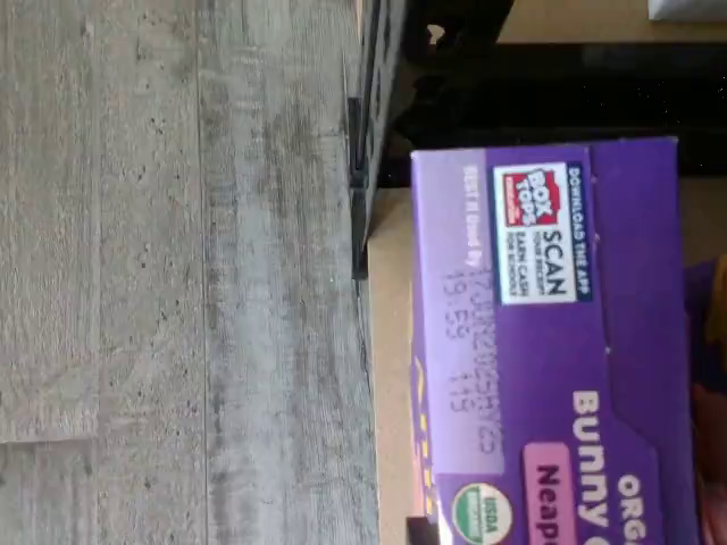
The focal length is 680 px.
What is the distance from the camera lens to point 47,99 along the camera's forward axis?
39.6 centimetres

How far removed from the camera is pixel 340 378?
0.384 m

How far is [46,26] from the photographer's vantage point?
0.403 metres

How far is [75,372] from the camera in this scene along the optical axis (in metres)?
0.374

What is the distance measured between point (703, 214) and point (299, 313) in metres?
0.215

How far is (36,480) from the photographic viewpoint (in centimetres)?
36.3

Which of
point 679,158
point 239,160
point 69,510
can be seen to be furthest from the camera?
point 239,160

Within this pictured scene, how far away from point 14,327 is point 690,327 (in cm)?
33.5

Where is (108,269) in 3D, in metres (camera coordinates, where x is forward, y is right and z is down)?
(0.384, -0.148, -0.008)

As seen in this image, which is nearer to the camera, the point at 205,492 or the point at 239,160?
the point at 205,492

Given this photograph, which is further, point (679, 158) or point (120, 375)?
point (120, 375)

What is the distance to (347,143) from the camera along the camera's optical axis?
1.334 ft

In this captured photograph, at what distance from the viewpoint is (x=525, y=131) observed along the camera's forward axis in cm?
28.3

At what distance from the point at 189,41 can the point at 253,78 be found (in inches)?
1.73

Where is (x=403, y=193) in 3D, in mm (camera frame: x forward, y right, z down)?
(328, 15, -44)

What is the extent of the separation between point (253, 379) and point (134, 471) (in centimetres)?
7.8

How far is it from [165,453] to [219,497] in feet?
0.124

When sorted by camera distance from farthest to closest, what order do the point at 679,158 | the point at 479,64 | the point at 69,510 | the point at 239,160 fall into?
the point at 239,160
the point at 69,510
the point at 679,158
the point at 479,64

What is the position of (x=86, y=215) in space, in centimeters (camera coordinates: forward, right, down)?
(38.8, -16.1, -3.9)

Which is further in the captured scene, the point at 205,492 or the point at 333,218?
the point at 333,218

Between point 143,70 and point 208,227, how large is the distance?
10.1cm

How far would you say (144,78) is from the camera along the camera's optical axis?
1.319 ft

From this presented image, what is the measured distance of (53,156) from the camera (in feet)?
1.285
